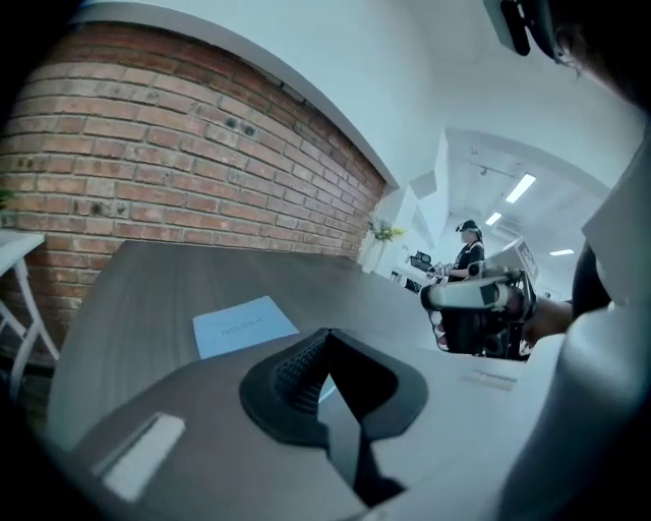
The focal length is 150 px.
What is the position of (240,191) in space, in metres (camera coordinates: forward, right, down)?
(0.496, -0.318, -0.241)

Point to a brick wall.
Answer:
[183, 173]

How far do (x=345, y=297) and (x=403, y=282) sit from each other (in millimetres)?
2618

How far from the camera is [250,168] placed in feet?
1.587

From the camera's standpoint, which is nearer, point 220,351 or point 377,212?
point 220,351

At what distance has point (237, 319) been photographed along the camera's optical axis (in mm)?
246

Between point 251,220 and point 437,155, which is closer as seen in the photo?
point 251,220

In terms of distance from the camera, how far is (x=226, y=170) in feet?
1.405

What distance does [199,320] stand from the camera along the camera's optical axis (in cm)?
20.3

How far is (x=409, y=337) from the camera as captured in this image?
382mm

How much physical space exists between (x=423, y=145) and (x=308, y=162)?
99.8 cm

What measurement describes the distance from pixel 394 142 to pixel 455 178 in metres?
3.381

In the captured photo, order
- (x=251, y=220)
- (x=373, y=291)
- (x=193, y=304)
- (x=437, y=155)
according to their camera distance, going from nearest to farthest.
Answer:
(x=193, y=304) < (x=251, y=220) < (x=373, y=291) < (x=437, y=155)

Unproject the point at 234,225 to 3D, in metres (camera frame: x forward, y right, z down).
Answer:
(0.528, -0.354, -0.122)

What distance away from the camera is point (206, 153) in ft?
1.181

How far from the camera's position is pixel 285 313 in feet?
1.068

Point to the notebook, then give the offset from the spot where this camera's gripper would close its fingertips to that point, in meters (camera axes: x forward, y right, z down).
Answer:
(242, 325), offset (0.127, -0.156, 0.066)

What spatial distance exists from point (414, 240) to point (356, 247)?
210.1cm

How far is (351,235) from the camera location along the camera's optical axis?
1.109 m
